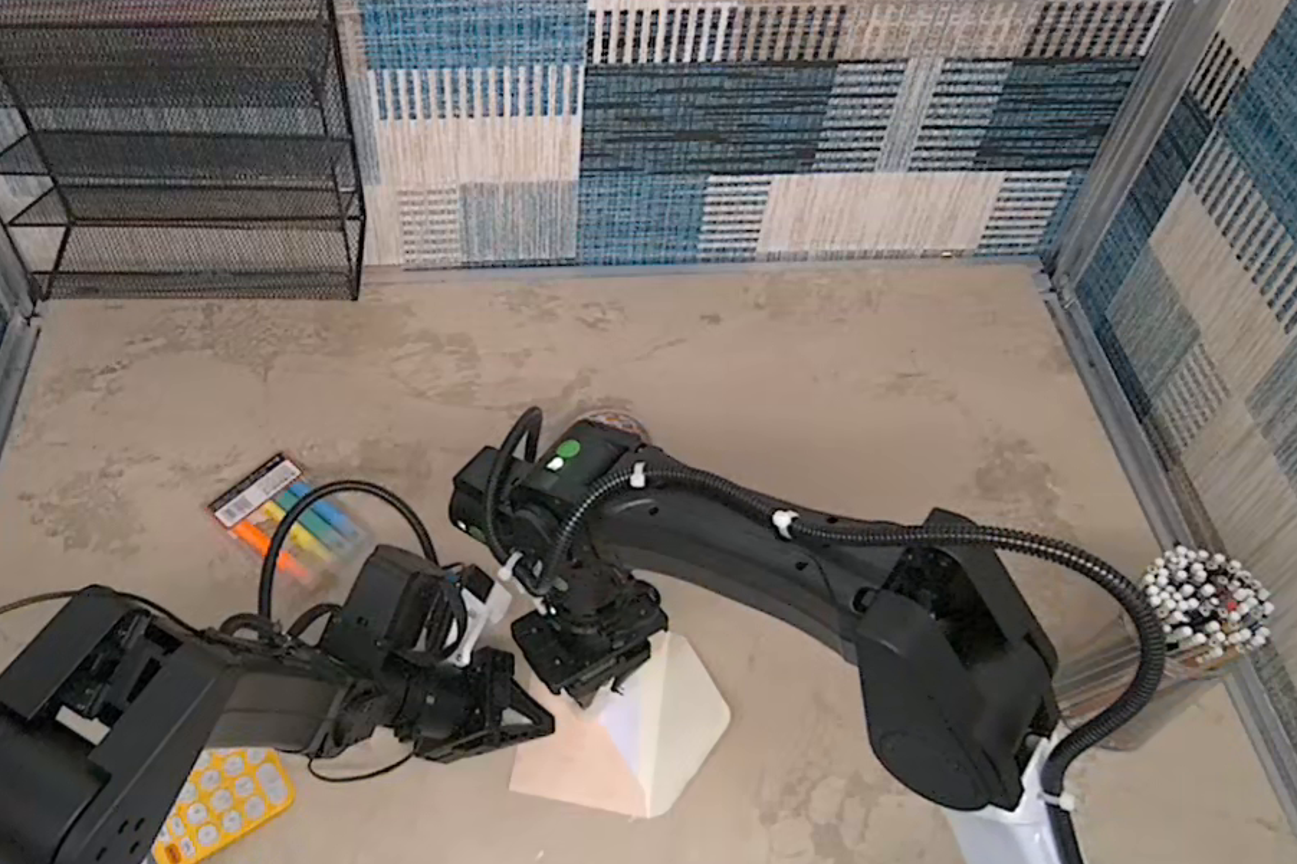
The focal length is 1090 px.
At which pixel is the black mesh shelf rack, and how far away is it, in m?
(135, 135), 1.112 m
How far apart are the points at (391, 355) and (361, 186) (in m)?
0.180
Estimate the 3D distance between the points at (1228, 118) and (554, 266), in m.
0.667
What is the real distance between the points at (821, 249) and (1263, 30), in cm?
45.4
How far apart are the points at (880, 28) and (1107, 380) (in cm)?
46.8
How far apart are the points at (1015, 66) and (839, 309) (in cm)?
29.4
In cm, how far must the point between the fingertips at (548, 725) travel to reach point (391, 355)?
43.4
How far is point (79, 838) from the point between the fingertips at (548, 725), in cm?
49.3
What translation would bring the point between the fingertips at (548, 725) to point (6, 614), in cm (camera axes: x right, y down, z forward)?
-25.7, -18.0, -41.4
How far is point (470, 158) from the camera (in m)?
1.152
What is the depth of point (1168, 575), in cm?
77.8
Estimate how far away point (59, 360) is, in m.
1.169
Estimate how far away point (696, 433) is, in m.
1.082
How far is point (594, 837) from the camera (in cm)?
85.2
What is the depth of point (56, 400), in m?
1.123
